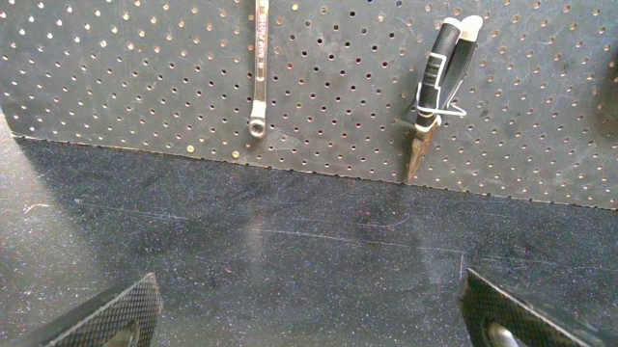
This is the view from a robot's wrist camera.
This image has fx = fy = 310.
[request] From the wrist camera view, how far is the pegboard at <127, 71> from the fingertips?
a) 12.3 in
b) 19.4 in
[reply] a
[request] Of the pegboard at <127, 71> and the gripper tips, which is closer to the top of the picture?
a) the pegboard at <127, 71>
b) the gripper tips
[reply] a
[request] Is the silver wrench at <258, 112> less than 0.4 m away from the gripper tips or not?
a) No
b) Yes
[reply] b
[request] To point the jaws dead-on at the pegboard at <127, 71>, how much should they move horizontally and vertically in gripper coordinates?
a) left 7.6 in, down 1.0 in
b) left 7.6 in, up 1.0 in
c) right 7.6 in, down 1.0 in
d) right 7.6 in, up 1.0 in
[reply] b
